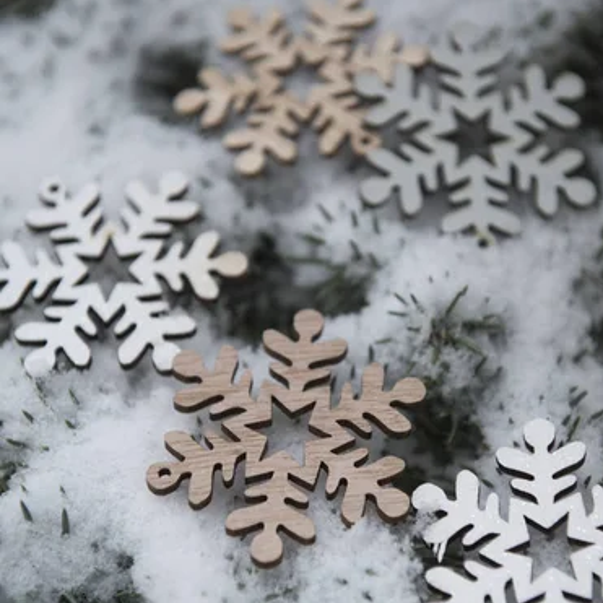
The camera sees the wooden snowflake ornament seen at column 280, row 467 at a depth of 22 cm.
Straight-line distance, the painted white snowflake seen at column 470, row 151 to the wooden snowflake ornament seen at column 280, row 467: 7 cm.
The range from the camera to the painted white snowflake seen at column 470, row 151 is 27 cm.
Pixel column 503, row 338 and pixel column 96, row 455 sit about 6 cm from each other.
Ranking pixel column 376, row 18 and pixel column 503, row 338 by depth, the farther comes out as pixel column 376, row 18.
Of pixel column 244, row 179 and pixel column 96, row 455, nearest the camera position is pixel column 96, row 455.
From pixel column 244, row 179 to pixel column 376, row 18 it is 4 cm.
